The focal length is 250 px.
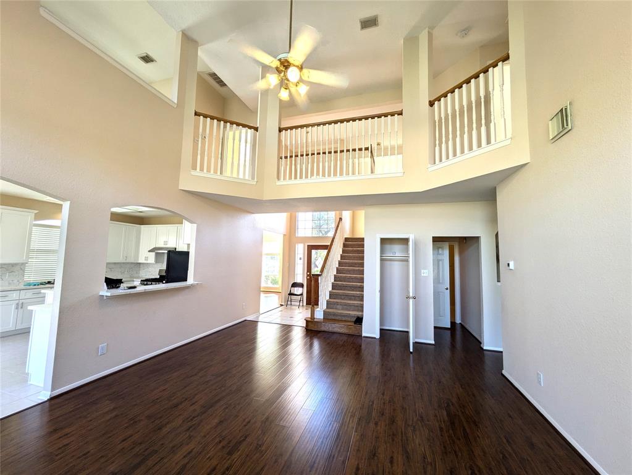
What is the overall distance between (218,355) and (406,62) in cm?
569

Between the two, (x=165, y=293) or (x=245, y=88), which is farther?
(x=245, y=88)

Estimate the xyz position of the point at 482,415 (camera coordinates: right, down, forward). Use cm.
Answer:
(164, 175, 247)

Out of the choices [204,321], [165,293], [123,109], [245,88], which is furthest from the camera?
[245,88]

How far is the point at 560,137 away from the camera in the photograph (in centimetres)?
221

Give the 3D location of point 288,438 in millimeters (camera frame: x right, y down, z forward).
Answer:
(-232, 1675, 2098)

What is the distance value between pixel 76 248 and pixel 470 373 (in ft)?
16.7

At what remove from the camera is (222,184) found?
14.4 feet

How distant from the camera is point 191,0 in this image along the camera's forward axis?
3.61 meters

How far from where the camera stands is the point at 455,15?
3.88 metres

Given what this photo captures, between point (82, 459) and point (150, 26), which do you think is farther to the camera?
point (150, 26)

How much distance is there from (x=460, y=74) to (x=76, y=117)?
628 centimetres

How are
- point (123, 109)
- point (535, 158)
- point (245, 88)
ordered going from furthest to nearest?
point (245, 88), point (123, 109), point (535, 158)

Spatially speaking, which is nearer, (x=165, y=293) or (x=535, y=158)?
(x=535, y=158)

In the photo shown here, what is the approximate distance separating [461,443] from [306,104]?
391 centimetres

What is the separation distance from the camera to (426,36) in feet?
13.3

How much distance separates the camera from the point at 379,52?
470 cm

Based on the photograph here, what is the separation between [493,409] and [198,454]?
279cm

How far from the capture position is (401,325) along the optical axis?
208 inches

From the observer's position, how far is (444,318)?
18.7 feet

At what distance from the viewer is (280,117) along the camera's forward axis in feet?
16.7

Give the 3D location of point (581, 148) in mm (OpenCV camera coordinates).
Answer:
(2079, -699, 1965)

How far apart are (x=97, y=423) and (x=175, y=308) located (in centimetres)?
197
